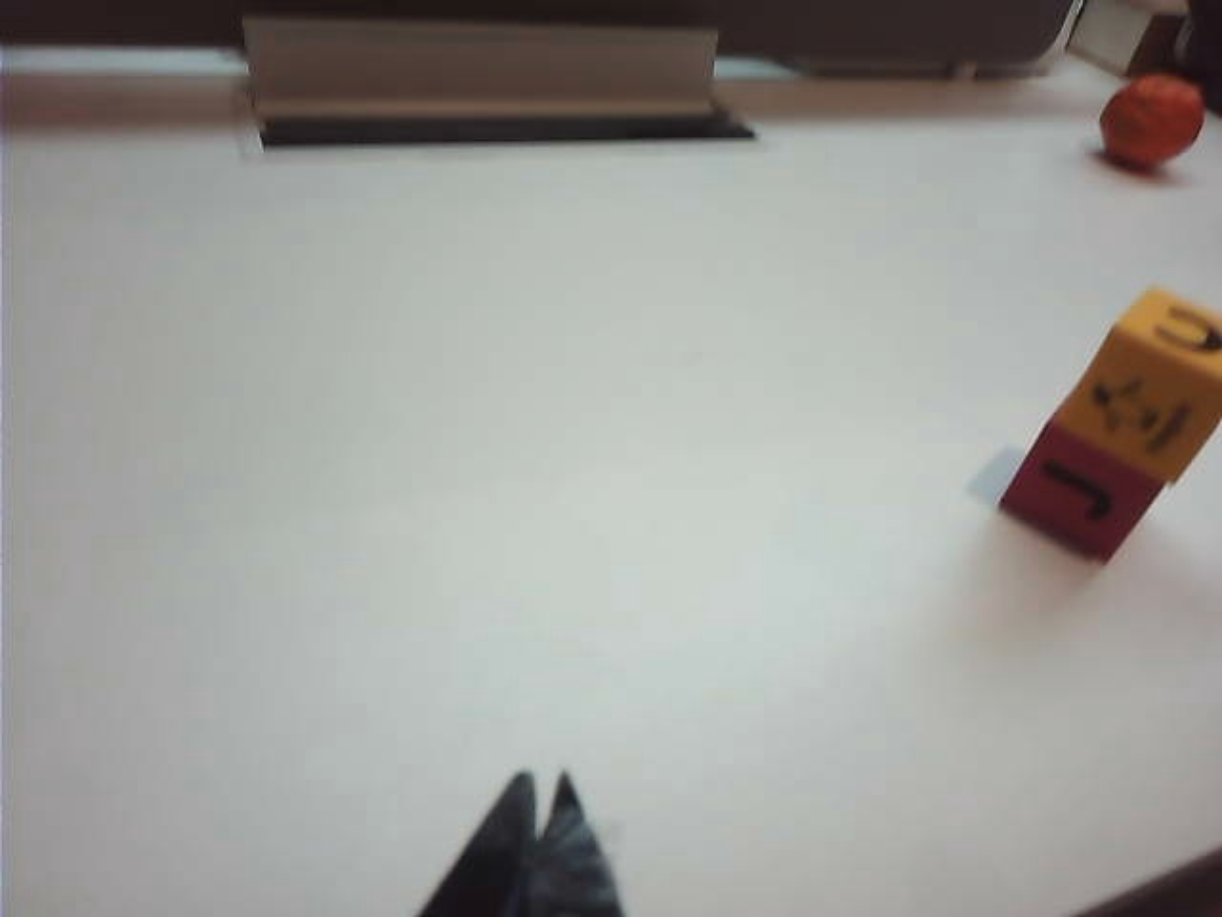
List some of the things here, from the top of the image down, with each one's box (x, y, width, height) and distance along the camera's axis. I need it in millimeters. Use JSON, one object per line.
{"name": "monitor stand", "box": [244, 17, 510, 130], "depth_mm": 638}
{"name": "orange ball", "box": [1100, 75, 105, 93], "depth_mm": 734}
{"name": "yellow cube", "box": [1054, 288, 168, 193], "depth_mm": 330}
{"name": "dark red cube", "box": [1001, 422, 162, 138], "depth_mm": 369}

